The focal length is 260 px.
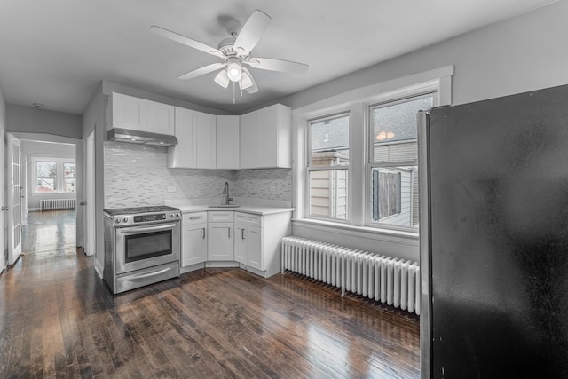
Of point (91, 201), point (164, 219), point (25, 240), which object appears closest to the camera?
point (164, 219)

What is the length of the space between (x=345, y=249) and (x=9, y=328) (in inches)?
129

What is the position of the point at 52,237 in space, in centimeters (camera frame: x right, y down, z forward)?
(-522, 108, 587)

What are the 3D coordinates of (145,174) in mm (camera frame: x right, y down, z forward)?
(-2016, -220, 3797)

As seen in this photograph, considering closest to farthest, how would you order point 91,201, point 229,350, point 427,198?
point 427,198 < point 229,350 < point 91,201

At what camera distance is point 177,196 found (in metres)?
4.17

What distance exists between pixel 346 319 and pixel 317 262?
0.88 m

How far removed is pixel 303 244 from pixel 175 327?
5.62 ft

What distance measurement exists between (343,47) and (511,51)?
1.36 m

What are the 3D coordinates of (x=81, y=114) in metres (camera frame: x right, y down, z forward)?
(-3.85, -1.43, 4.93)

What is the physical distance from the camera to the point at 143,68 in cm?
302

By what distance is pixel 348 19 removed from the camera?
2.14m

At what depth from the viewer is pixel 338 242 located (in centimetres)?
332

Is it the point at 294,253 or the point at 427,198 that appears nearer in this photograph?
the point at 427,198

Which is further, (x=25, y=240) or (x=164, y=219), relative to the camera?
(x=25, y=240)

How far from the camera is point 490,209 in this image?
31.4 inches

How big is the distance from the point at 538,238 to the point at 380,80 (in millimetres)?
2605

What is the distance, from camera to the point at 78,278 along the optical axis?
350 cm

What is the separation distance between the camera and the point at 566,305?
2.27 ft

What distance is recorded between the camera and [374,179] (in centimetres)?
317

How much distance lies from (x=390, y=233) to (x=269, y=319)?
5.07 ft

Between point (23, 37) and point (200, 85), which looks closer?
point (23, 37)

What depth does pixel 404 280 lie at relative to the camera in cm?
250
